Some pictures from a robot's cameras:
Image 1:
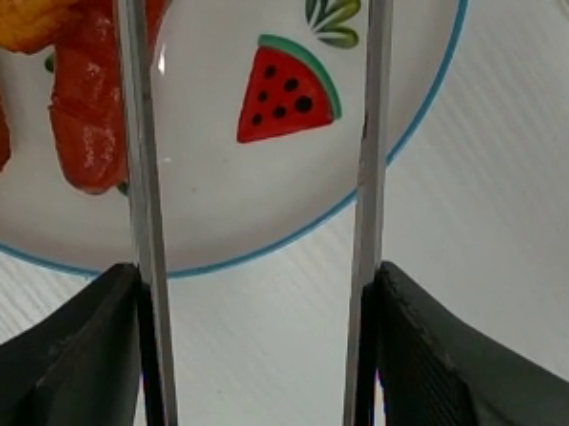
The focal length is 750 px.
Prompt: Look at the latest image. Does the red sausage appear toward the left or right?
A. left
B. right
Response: A. left

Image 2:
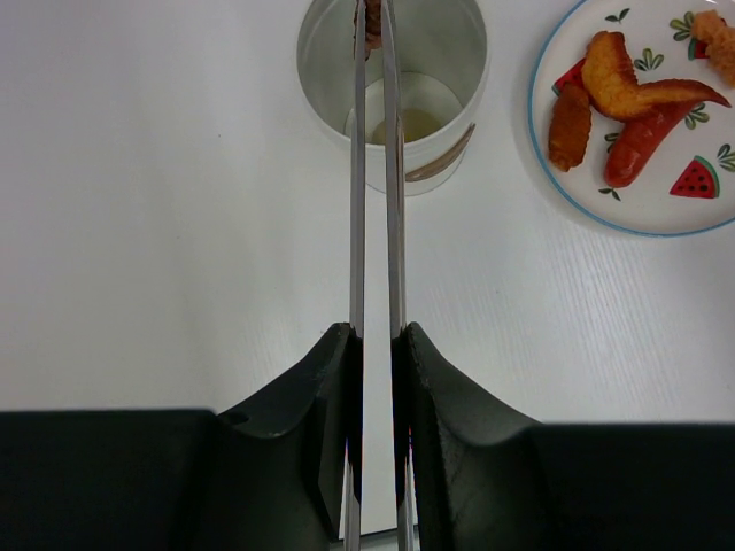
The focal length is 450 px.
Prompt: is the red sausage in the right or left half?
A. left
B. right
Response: B. right

